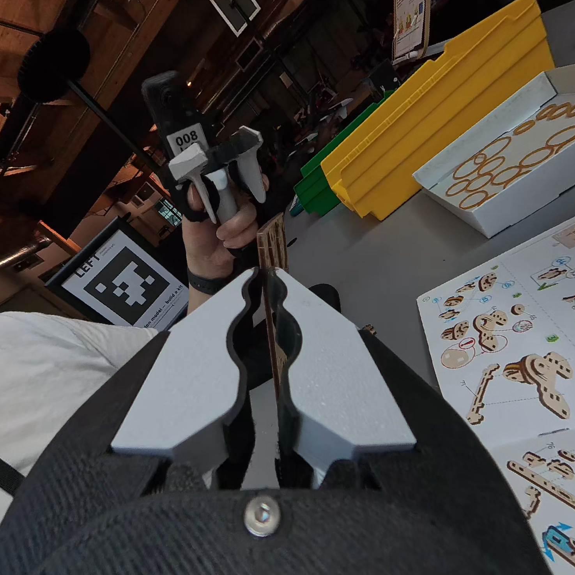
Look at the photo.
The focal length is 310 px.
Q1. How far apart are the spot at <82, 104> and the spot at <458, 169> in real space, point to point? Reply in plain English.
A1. The segment joining the spot at <82, 104> and the spot at <458, 169> has a length of 5.838 metres.

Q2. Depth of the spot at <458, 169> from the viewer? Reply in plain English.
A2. In this image, the depth of the spot at <458, 169> is roughly 0.433 metres.

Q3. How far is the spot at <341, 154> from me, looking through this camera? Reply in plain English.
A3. Measured from the camera, the spot at <341, 154> is 0.627 metres away.

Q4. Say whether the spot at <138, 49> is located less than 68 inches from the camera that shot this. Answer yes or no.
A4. No

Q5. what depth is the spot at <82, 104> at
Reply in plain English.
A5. The spot at <82, 104> is at a depth of 4.530 metres.

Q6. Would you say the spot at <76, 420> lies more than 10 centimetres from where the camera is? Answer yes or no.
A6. No

